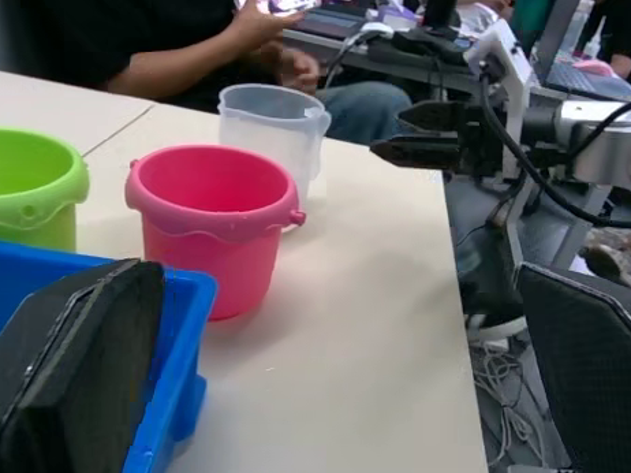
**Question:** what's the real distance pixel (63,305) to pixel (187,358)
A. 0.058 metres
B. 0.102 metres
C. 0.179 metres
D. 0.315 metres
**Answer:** C

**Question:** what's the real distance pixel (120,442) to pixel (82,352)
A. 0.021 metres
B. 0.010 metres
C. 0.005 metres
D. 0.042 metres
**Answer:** A

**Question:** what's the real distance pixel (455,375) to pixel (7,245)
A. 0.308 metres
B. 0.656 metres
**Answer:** A

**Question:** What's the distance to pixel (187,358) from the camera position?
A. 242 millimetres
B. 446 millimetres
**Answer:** A

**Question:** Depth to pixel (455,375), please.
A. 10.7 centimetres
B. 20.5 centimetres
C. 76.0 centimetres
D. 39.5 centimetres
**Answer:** D

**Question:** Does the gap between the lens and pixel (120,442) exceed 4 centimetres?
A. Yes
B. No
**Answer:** A

